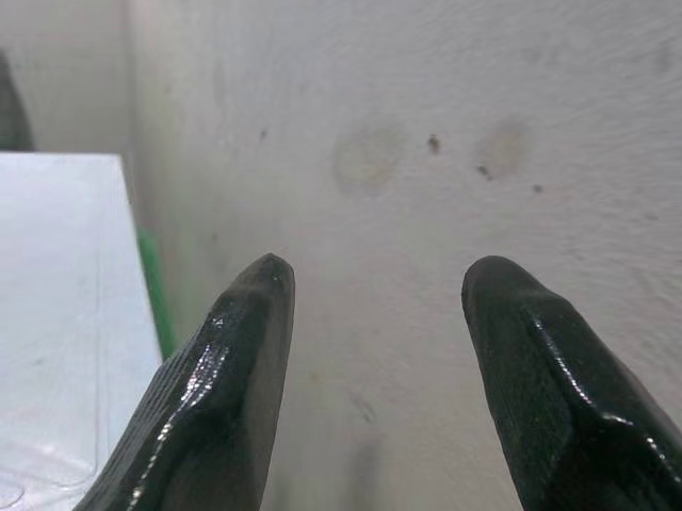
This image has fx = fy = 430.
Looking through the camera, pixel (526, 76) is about 17.7 centimetres away.
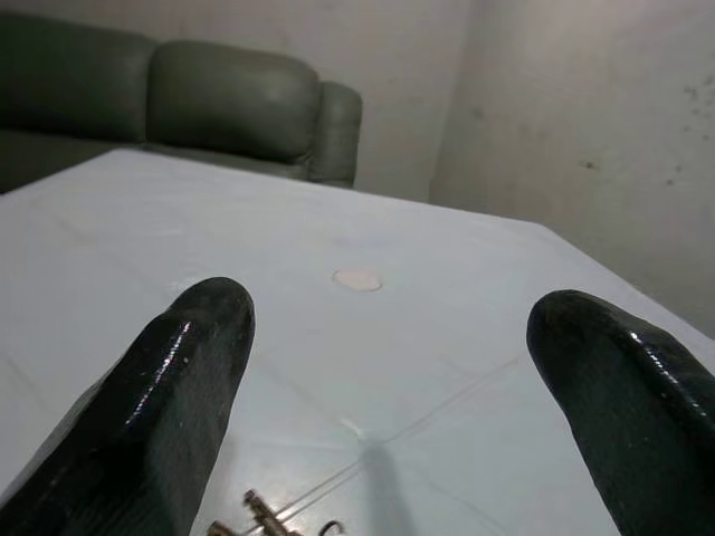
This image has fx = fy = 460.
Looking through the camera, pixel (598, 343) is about 7.9 centimetres away.
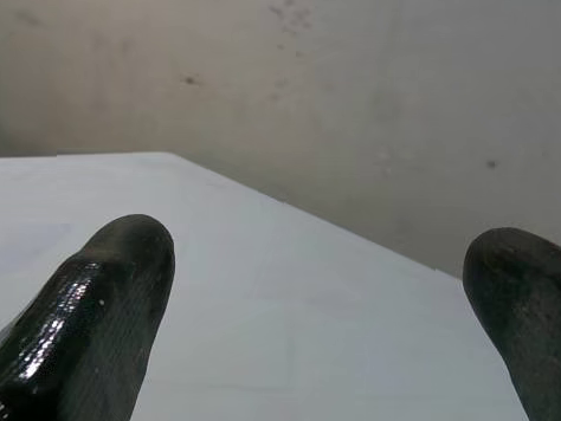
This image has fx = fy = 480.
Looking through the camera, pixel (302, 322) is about 39.5 centimetres away.
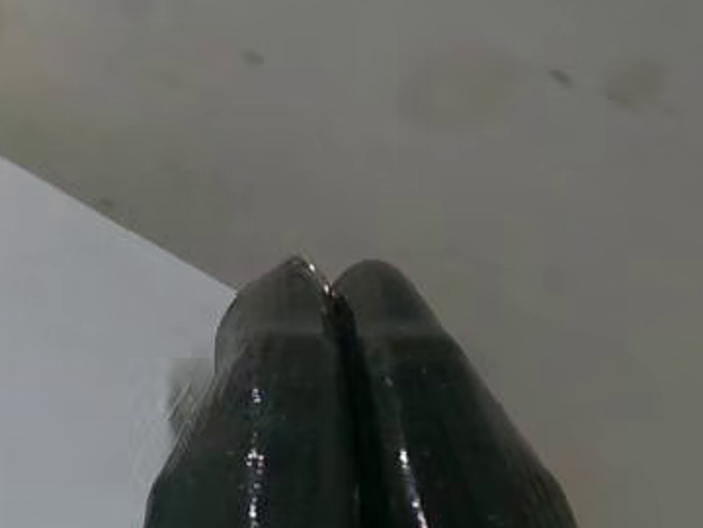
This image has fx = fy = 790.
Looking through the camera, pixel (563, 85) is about 48.9 centimetres away.
